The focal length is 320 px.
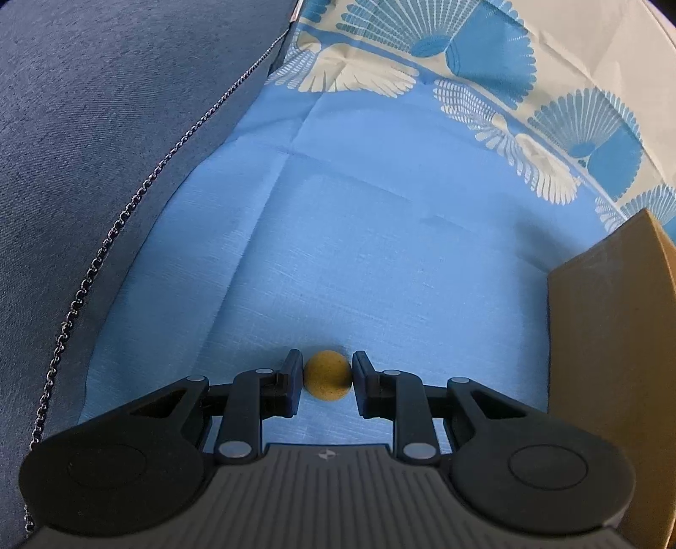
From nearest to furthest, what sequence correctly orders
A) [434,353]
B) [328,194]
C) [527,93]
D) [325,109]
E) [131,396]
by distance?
[131,396] → [434,353] → [328,194] → [325,109] → [527,93]

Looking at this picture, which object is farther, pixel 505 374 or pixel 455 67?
pixel 455 67

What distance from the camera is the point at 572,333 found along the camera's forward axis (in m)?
0.206

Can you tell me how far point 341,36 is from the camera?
31.8cm

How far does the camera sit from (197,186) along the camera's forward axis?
0.693 feet

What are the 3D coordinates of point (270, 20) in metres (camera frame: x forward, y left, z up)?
(0.217, 0.057, 0.248)

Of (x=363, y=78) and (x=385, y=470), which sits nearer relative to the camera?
(x=385, y=470)

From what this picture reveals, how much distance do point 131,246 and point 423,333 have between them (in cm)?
19.9

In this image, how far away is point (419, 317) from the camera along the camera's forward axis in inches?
8.28

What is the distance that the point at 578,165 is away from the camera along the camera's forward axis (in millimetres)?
382

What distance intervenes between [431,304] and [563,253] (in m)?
0.214

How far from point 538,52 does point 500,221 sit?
27.8 cm

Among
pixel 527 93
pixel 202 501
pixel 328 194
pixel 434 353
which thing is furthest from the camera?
pixel 527 93

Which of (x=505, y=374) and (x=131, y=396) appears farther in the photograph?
(x=505, y=374)

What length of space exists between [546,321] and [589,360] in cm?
7.2

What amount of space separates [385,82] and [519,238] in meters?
0.246

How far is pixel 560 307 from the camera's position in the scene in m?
0.232

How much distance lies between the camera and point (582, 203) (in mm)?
347

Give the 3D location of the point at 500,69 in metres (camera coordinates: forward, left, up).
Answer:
(0.308, -0.231, 0.290)

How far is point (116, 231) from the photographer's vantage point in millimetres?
142

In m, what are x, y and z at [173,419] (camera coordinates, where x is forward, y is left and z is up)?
(0.067, 0.040, -0.035)

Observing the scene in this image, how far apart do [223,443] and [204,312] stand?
0.120 m

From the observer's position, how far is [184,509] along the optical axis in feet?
0.134
